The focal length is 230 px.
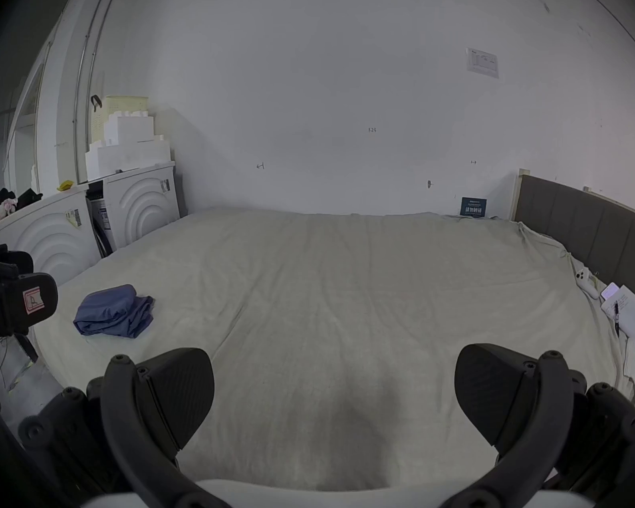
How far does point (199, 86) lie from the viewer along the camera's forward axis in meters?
1.078

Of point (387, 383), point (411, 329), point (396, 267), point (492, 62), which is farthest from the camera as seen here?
point (492, 62)

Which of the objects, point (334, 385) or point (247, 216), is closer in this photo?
point (334, 385)

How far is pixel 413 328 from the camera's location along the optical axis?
0.435 metres

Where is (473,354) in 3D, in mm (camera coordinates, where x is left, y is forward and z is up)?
(-62, 73, -42)

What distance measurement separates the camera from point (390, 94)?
3.180ft

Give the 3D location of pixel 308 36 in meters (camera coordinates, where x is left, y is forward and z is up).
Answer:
(0.081, 0.876, 1.201)

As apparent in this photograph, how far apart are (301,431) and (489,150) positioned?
150.9 cm

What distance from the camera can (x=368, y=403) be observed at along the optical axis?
11.87 inches

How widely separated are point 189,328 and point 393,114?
1.274 m

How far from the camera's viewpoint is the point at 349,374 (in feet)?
1.164

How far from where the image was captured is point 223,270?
2.181ft

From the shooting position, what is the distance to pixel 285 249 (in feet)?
2.593

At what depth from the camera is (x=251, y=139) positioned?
119.8 cm

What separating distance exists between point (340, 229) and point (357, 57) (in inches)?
37.68

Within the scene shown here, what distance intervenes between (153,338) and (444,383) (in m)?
0.585

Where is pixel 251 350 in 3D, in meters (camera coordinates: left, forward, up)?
(0.128, 0.405, -0.186)

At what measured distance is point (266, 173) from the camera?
127.3 centimetres

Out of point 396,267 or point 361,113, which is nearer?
point 396,267

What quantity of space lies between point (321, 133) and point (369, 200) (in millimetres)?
464

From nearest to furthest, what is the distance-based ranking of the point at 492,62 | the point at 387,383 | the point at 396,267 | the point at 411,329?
the point at 387,383, the point at 411,329, the point at 396,267, the point at 492,62

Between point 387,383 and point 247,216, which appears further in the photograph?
point 247,216

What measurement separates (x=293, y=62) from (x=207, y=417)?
148.3 centimetres
